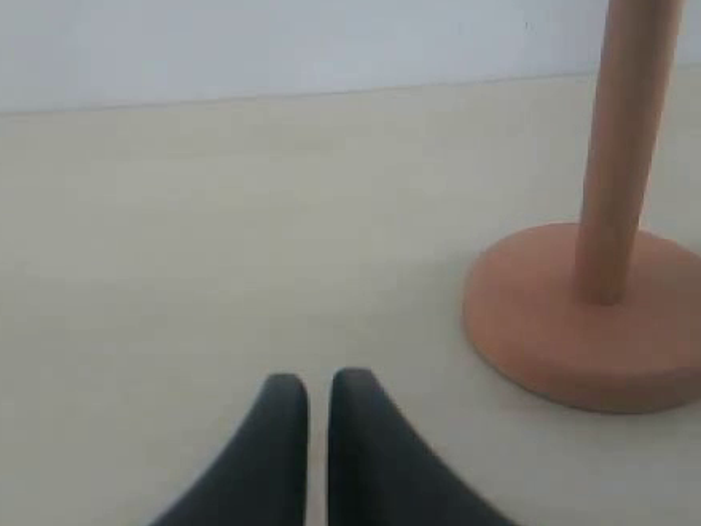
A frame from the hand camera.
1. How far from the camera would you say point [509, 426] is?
Approximately 13.7 inches.
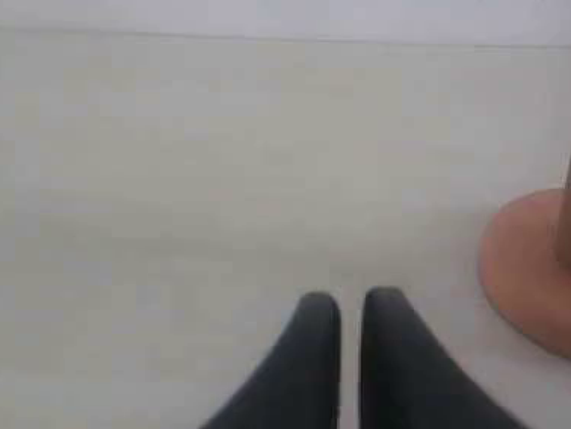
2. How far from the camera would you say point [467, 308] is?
Approximately 14.9 inches.
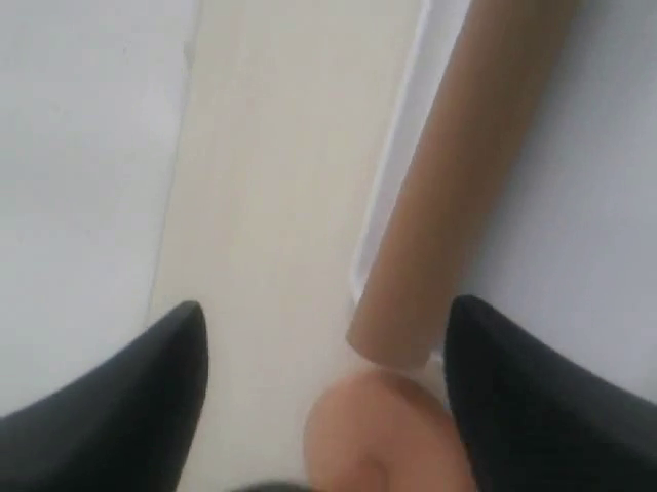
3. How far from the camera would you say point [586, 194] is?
Approximately 10.3 inches.
